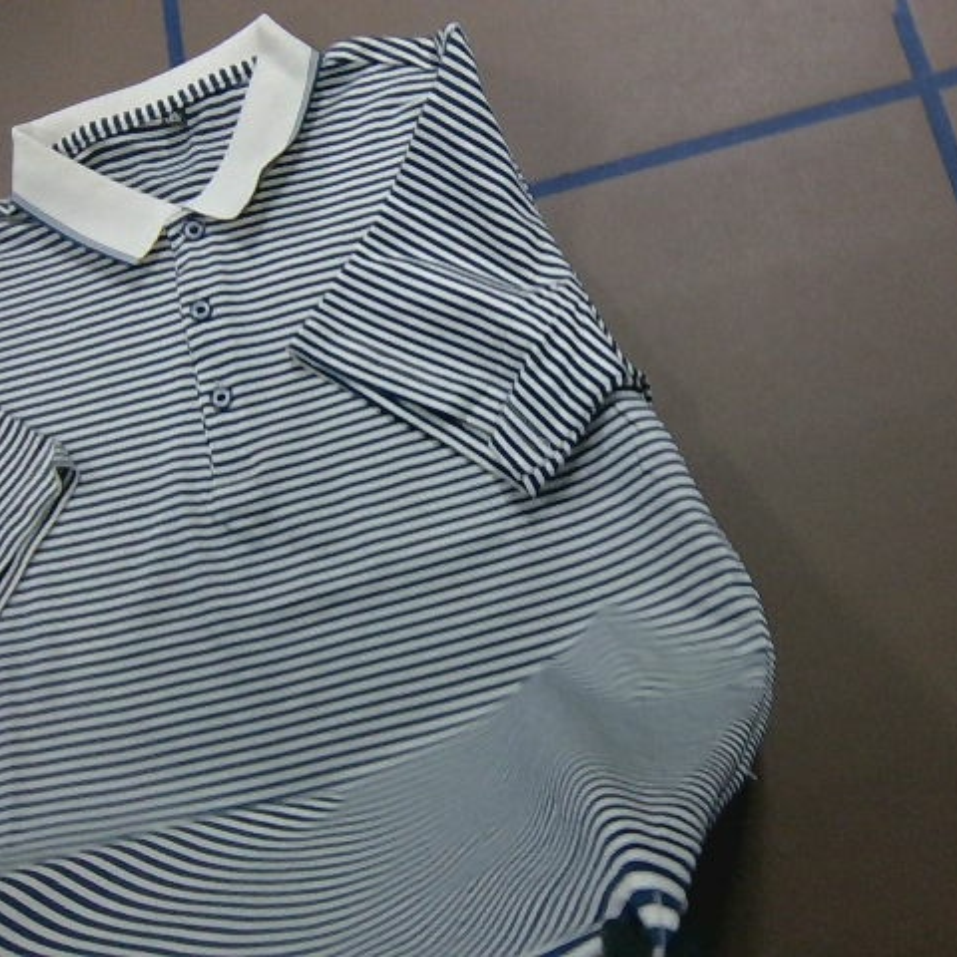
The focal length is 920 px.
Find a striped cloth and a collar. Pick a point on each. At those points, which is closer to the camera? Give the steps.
Striped cloth: at (353, 638), depth ≈ 41.6 cm
Collar: at (104, 214), depth ≈ 51.0 cm
Comparison: 41.6 < 51.0
Closer to the camera: striped cloth
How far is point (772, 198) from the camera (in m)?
0.471
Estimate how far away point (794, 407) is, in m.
0.443
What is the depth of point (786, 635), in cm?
41.8
